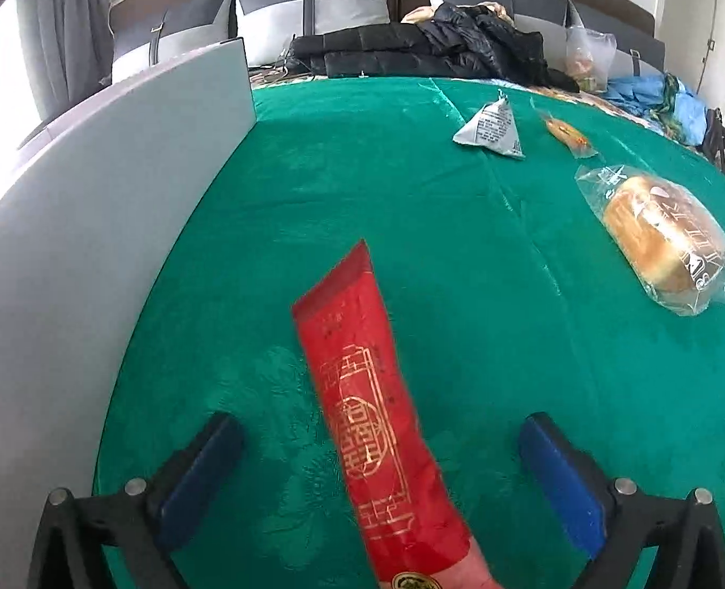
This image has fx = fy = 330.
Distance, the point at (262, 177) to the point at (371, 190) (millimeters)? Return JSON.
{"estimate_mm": 85}
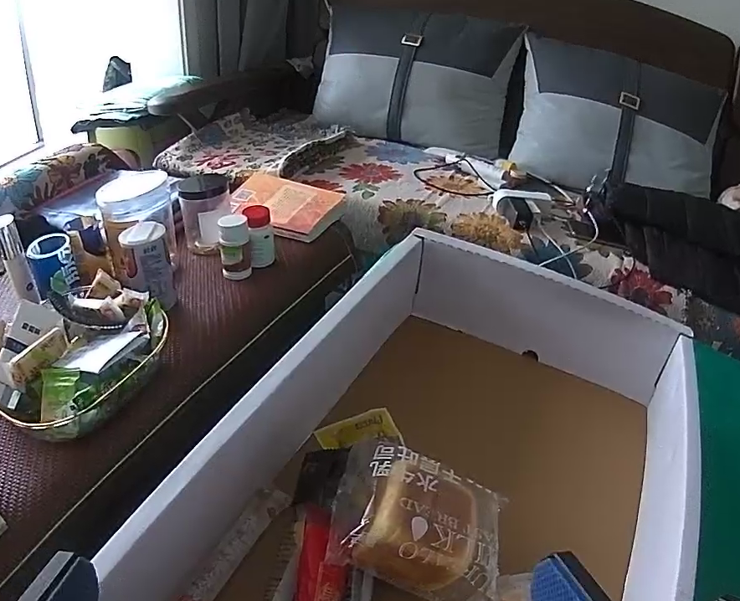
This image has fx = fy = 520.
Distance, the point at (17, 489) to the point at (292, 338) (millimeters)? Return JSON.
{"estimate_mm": 455}
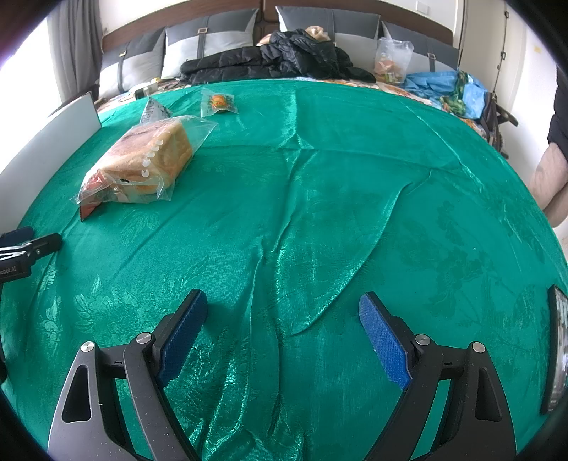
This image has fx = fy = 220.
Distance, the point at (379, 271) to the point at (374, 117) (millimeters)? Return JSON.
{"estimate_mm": 276}
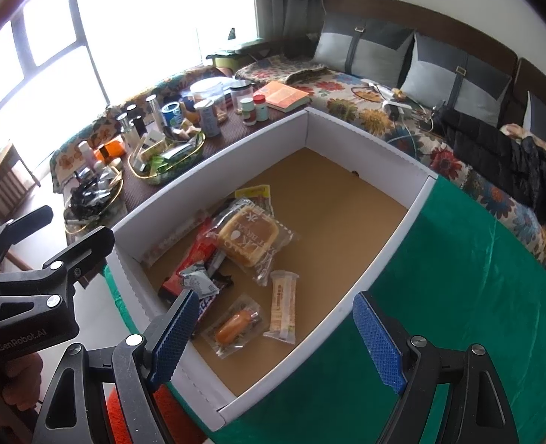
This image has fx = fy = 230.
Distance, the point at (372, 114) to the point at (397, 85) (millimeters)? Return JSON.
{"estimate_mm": 472}
